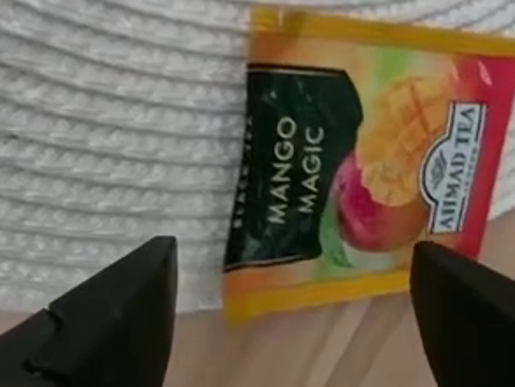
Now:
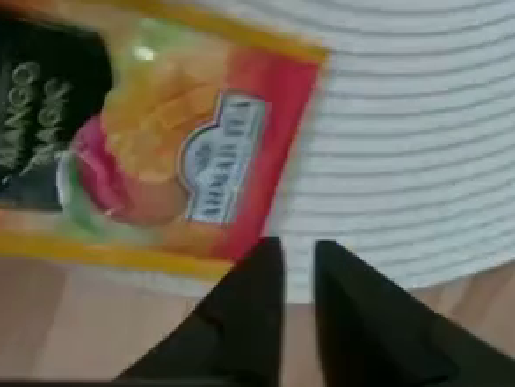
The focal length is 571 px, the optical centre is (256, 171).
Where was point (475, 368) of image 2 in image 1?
on the gripper
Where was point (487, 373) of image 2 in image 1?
on the gripper
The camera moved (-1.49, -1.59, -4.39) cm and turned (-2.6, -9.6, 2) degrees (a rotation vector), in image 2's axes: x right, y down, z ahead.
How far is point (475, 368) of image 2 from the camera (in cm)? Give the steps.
Same point in image 1: it moves with the camera, so can't triangulate
Depth by eye ~ 6.1 cm
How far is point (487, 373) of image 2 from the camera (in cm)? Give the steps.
Same point in image 1: it moves with the camera, so can't triangulate
Depth by eye ~ 6.0 cm
